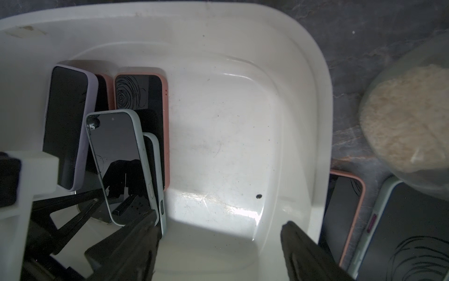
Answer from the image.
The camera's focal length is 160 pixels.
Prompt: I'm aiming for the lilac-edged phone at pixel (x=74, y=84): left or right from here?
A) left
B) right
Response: A)

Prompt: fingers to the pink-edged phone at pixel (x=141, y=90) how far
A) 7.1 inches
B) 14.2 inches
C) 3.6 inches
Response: A)

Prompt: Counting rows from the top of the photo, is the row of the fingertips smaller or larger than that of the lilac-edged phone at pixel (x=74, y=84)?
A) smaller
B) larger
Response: B)

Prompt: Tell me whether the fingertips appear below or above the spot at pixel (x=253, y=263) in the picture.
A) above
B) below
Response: A)

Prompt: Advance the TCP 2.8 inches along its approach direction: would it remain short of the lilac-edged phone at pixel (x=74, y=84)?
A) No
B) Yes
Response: B)

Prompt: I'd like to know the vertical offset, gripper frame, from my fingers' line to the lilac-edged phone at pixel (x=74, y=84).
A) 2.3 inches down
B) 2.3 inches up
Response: B)

